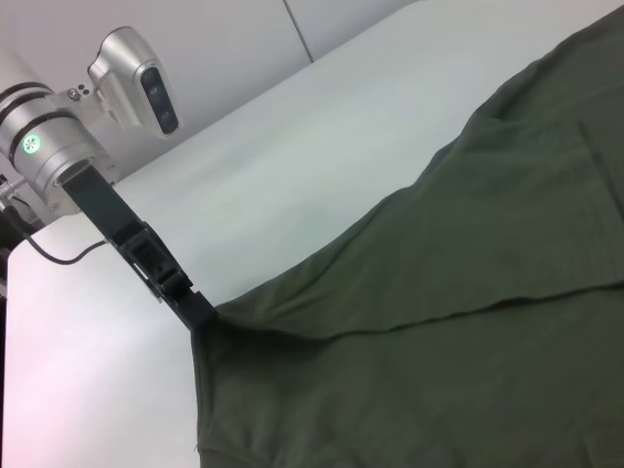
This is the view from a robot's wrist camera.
Input: Range to the spot at pixel [484, 423]? Report lengths in inches. Roughly is fine.
Output: 13
Input: Can you tell how far the spot at pixel [561, 234] is from the camera? Report lengths in inches. Roughly is fine.
Output: 16
Input: How far do you reckon the spot at pixel [44, 274] is from the spot at pixel [468, 403]? Report lengths in inches. Roughly is fine.
Output: 21
